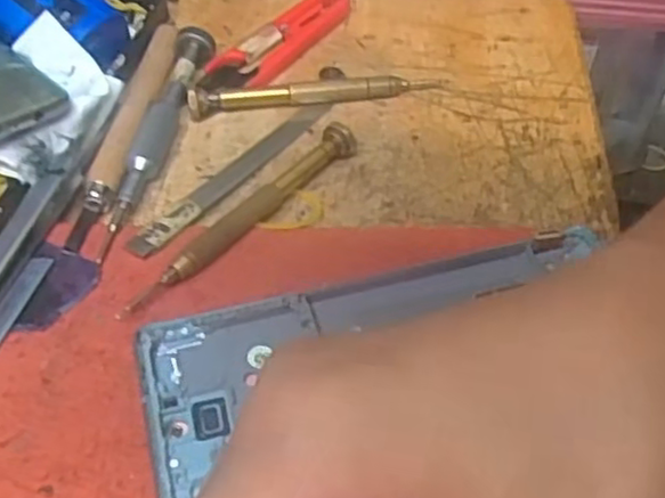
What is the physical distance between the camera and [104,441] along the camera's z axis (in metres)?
0.223

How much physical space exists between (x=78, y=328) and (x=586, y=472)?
17.1 cm

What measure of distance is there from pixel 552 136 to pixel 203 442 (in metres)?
0.192

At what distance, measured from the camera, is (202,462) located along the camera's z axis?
214mm

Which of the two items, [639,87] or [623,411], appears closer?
[623,411]

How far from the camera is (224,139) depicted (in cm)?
31.3

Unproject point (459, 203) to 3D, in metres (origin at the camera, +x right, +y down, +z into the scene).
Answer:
(0.049, -0.018, 0.293)

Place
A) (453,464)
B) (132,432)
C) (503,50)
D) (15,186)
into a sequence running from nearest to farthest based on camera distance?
(453,464)
(132,432)
(15,186)
(503,50)

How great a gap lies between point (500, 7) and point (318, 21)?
93 mm

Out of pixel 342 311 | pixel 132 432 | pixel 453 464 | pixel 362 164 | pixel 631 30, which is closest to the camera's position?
pixel 453 464

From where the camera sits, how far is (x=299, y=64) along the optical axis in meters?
0.346

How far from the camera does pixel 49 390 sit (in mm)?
233

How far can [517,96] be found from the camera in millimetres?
335

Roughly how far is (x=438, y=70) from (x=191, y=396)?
0.191 m

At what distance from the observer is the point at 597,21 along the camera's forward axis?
0.434m

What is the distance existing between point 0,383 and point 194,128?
0.129 meters

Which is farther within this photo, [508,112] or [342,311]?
[508,112]

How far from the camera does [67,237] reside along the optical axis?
0.892 ft

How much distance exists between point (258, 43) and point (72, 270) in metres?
0.138

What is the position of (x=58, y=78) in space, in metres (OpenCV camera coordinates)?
(-0.101, -0.063, 0.291)

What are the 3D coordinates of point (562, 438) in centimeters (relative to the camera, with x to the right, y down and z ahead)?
(4.0, 3.3, 13.1)

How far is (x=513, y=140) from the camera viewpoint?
0.317 metres

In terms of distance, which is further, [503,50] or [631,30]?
[631,30]
